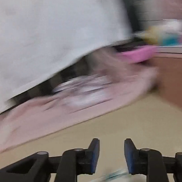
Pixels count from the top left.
**camera to the surface at column 164, row 112 distance pls**
357 millimetres

**Tell me whether the pink cloth at column 59, row 107 is closer to the camera than the garment at column 110, row 178. Write 1 for yes and 0 for no.**
0

**Could you figure out which of the brown box at column 179, row 80 and the white sheet at column 34, row 24 is farther away?**
the white sheet

**How far is the surface at column 122, row 51 from where the picture was taken?**
626 millimetres

**Report the depth value at the surface at column 127, row 136.**
328 millimetres

